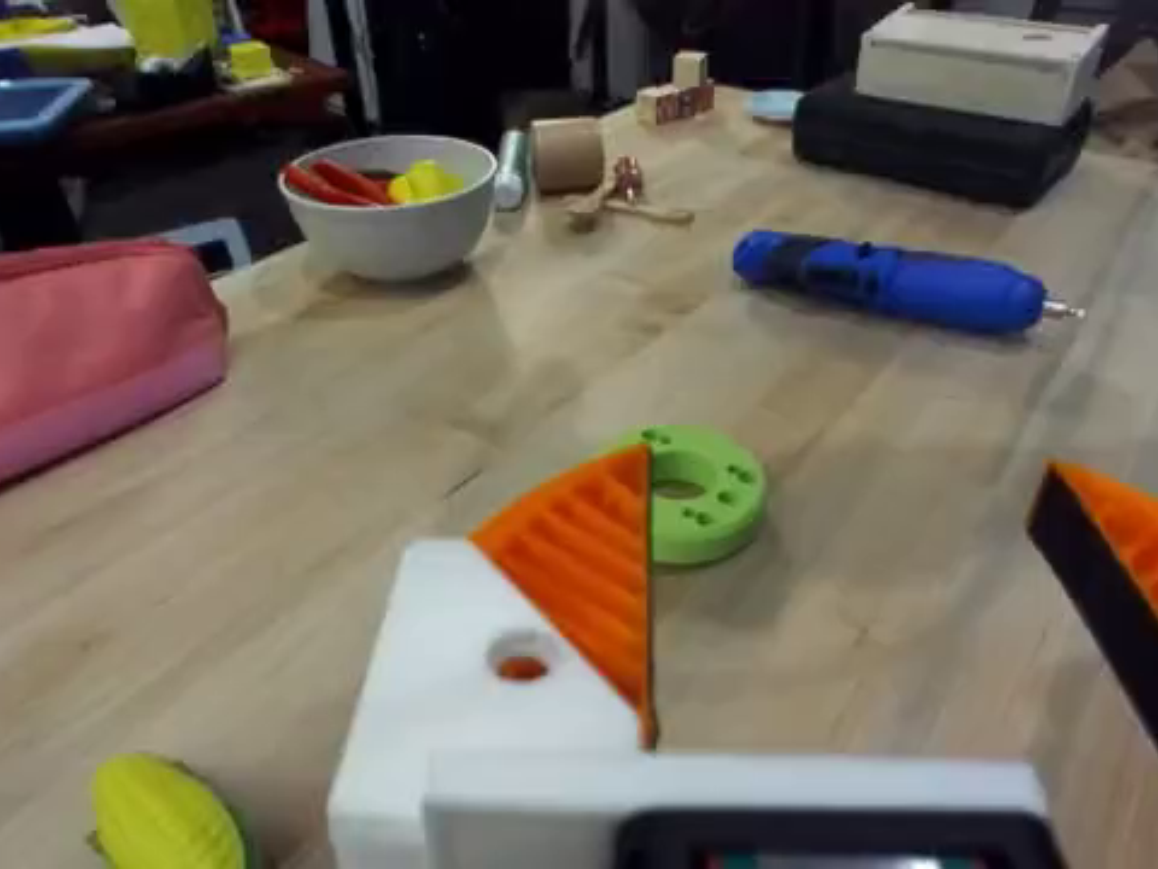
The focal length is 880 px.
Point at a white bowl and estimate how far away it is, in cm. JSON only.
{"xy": [399, 242], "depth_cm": 59.7}
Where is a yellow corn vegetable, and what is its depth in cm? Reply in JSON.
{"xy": [167, 829], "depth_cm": 27.4}
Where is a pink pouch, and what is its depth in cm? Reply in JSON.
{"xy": [34, 348], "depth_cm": 46.3}
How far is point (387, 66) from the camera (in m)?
2.84
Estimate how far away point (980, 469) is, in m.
0.46
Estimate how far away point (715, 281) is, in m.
0.64
